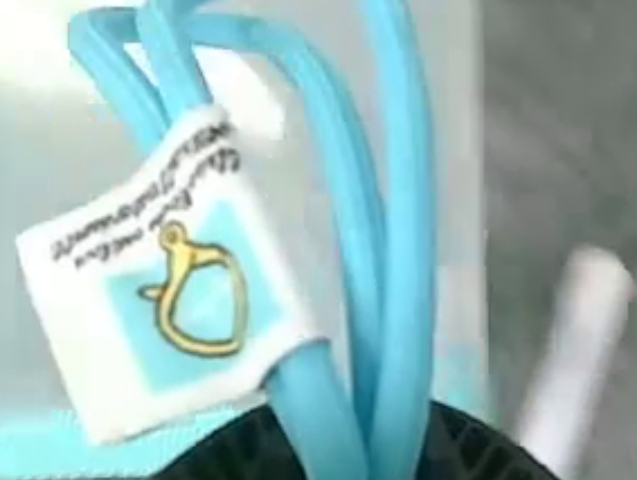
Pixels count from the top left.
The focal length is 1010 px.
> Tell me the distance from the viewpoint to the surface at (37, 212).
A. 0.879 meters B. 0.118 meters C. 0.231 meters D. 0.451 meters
C
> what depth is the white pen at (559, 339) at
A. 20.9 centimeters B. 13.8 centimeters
A
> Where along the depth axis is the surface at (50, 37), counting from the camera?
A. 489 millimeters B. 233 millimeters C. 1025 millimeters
B
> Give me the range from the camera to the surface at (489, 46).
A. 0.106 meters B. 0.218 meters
B
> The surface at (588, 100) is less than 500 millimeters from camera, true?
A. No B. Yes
B
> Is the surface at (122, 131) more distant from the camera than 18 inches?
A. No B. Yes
A
